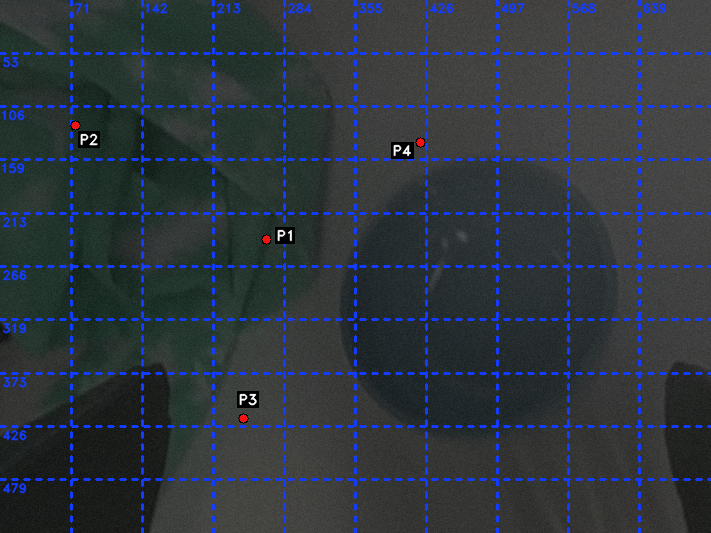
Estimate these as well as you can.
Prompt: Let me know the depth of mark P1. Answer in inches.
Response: 17.0 inches

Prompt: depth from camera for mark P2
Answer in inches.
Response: 15.7 inches

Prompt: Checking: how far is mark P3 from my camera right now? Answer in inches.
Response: 17.2 inches

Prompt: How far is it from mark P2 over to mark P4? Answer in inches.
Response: 6.6 inches

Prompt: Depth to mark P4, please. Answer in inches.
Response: 17.4 inches

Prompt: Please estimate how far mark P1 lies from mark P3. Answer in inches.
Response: 3.6 inches

